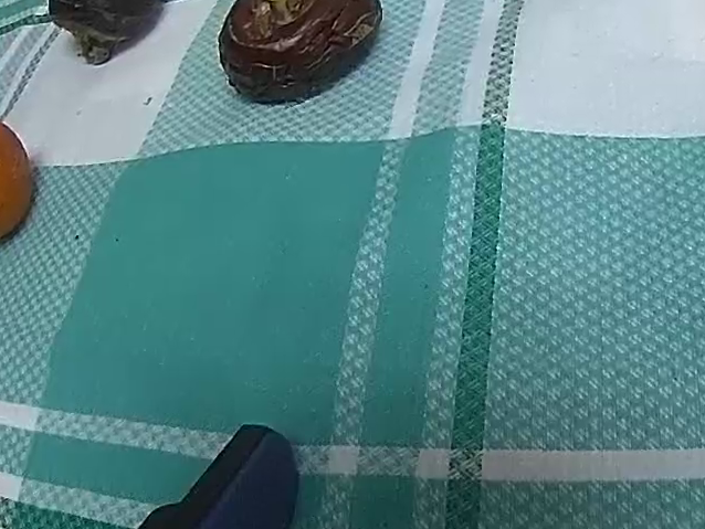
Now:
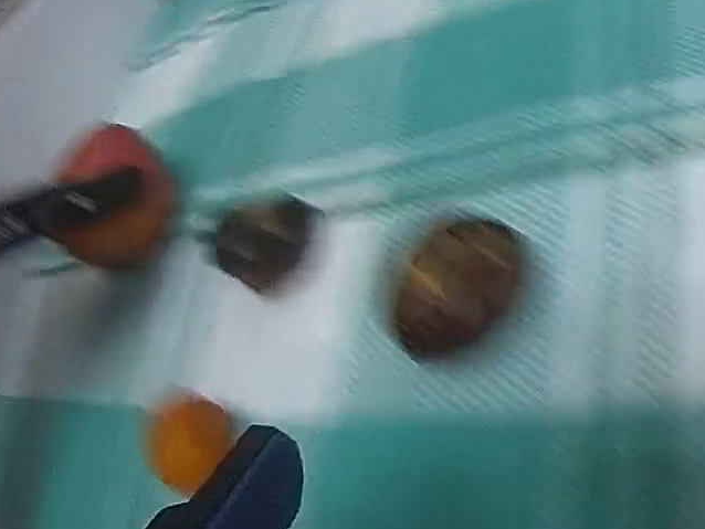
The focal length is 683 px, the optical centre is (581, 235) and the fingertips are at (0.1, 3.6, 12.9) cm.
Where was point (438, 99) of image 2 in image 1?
out of view
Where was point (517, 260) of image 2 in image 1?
[373, 7]
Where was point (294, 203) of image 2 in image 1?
out of view
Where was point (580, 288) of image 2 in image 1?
[429, 46]
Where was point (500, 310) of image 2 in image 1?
[346, 44]
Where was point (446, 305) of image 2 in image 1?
[286, 32]
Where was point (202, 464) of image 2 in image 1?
out of view
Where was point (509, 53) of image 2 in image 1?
out of view
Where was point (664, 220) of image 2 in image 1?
[522, 2]
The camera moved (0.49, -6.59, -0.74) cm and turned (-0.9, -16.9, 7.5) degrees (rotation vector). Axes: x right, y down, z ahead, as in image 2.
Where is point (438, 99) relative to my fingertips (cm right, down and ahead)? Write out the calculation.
Same point in image 1: out of view, so can't triangulate
Depth ≈ 25.5 cm
Right of the camera ≈ -5.5 cm
Down from the camera ≈ -5.2 cm
From the fingertips = (right, down, depth) - fingertips = (-5.5, -5.2, 25.5) - (0.1, 3.6, 12.9) = (-5.6, -8.8, 12.6) cm
If I closed now, would that point be between the fingertips? no
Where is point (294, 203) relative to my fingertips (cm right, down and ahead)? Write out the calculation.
Same point in image 1: out of view, so can't triangulate
Depth ≈ 22.8 cm
Right of the camera ≈ -10.2 cm
Down from the camera ≈ -1.1 cm
From the fingertips = (right, down, depth) - fingertips = (-10.2, -1.1, 22.8) - (0.1, 3.6, 12.9) = (-10.3, -4.7, 9.9) cm
If I closed now, would that point be between the fingertips? no
